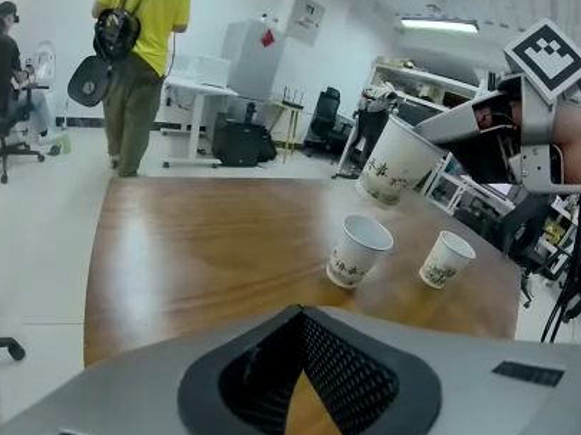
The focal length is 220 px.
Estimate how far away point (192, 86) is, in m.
1.506
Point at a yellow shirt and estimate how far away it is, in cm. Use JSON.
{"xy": [147, 20], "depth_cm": 83.7}
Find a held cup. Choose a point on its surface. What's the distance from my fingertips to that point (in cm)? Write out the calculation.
Where the fingertips would meet: at (318, 292), depth: about 11.0 cm
Held cup: at (399, 158), depth: about 20.0 cm
Forward = object depth - fingertip depth = 20.0 - 11.0 = 9.0 cm
Right of the fingertips: about 8.6 cm
Down from the fingertips: about -8.7 cm
Straight-line distance = sqrt(forward^2 + right^2 + down^2) = sqrt(9.0^2 + 8.6^2 + (-8.7)^2) = 15.2 cm
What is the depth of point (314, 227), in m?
0.417
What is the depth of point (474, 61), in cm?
273.7
